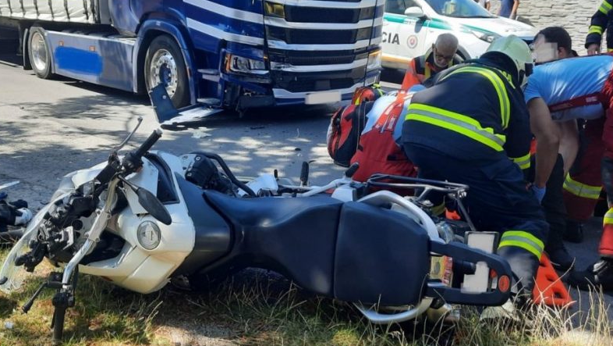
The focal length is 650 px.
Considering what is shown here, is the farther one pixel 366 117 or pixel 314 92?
pixel 314 92

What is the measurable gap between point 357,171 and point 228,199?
50.2 inches

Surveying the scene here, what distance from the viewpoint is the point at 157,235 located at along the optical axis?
263cm

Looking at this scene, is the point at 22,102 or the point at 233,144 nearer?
the point at 233,144

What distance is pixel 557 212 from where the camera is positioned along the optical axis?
13.5 feet

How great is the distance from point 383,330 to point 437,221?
0.56m

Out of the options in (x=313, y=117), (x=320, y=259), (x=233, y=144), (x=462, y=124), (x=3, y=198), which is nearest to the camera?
(x=320, y=259)

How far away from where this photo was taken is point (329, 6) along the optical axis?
7532 mm

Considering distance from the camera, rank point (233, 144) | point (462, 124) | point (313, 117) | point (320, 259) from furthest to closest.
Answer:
point (313, 117) → point (233, 144) → point (462, 124) → point (320, 259)

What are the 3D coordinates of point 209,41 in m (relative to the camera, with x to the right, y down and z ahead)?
(-1.08, -1.46, 7.24)

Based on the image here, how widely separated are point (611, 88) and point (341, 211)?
227 cm

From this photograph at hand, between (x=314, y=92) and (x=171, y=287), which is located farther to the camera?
(x=314, y=92)

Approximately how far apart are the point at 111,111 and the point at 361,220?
645cm

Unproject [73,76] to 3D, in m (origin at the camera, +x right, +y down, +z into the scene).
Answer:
(-3.55, -1.47, 9.90)

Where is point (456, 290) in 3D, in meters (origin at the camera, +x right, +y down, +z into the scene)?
(0.59, 0.46, 2.61)

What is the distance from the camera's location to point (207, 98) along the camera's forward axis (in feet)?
24.8

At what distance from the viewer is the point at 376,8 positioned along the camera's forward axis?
811 cm

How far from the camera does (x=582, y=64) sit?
411 cm

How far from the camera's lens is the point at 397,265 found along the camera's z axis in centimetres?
260

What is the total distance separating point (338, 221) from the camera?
267 centimetres

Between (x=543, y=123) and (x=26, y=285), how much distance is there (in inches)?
118

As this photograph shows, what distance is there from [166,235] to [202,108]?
16.8 ft

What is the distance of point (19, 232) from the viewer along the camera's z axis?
147 inches
